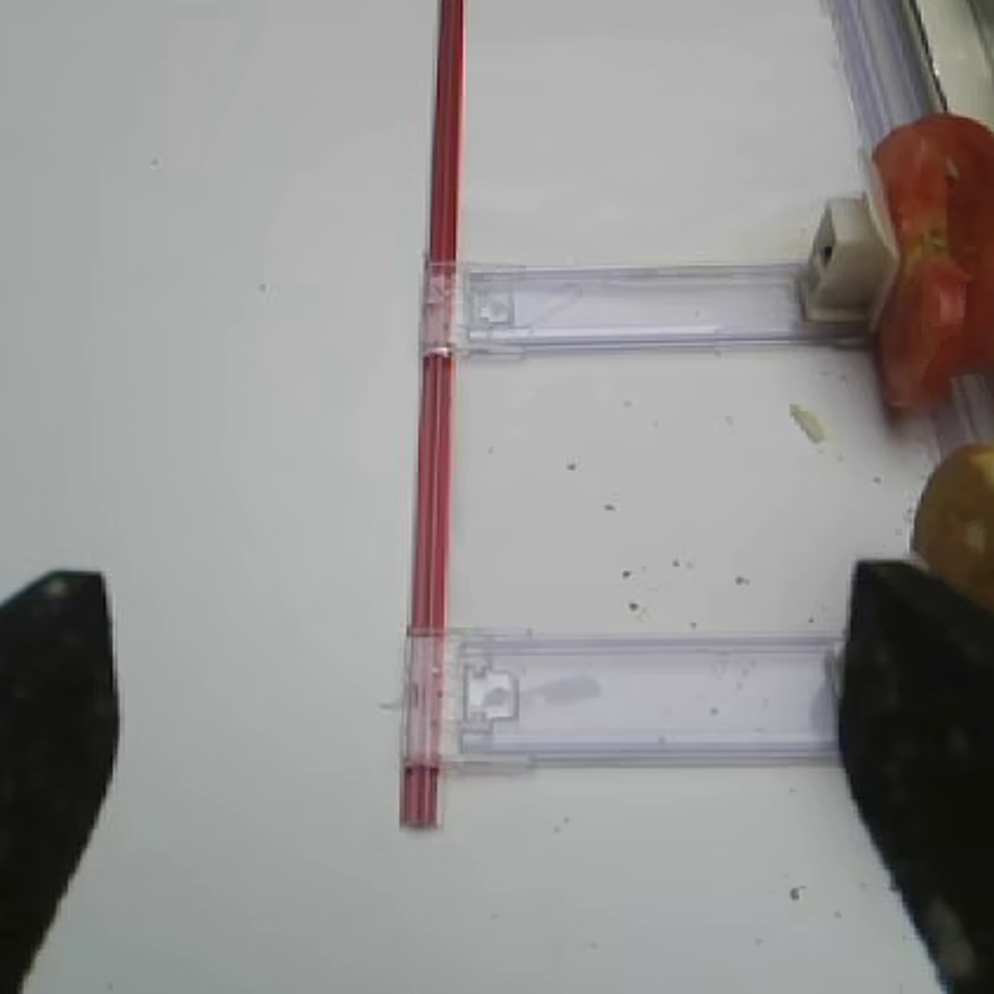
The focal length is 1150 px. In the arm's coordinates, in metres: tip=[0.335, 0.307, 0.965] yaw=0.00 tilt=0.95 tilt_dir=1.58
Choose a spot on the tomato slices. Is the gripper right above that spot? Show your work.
Tomato slices: pixel (948, 257)
Where the gripper would land: (490, 940)
Error right in the picture ≈ 0.140 m
Error up in the picture ≈ 0.174 m
Picture right, in the arm's axes = (cos(yaw), sin(yaw)) = (cos(0.00), sin(0.00)) = (1.000, 0.000)
Picture up, in the arm's axes = (-sin(yaw), cos(yaw)) = (0.000, 1.000)
Move = error right × picture right + error up × picture up = 0.140 × (1.000, 0.000) + 0.174 × (0.000, 1.000) = (0.140, 0.174) m
Goal = tip + move = (0.335, 0.307) + (0.140, 0.174) = (0.475, 0.481) m
Distance to move = √(0.140² + 0.174²) = 0.223 m
Lined up (within 0.02 m)? 0.223 ≥ 0.02, so no
